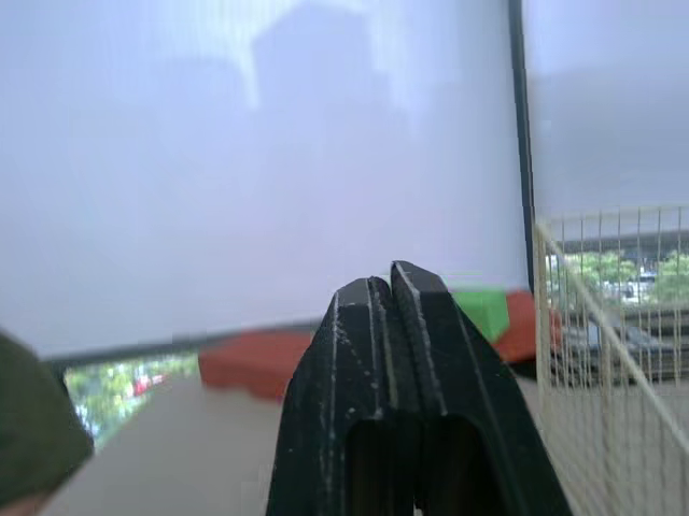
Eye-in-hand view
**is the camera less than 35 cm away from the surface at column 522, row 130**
Nope

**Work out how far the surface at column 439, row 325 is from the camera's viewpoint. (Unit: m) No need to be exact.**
0.07 m

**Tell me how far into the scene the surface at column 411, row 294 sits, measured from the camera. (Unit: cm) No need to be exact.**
7 cm

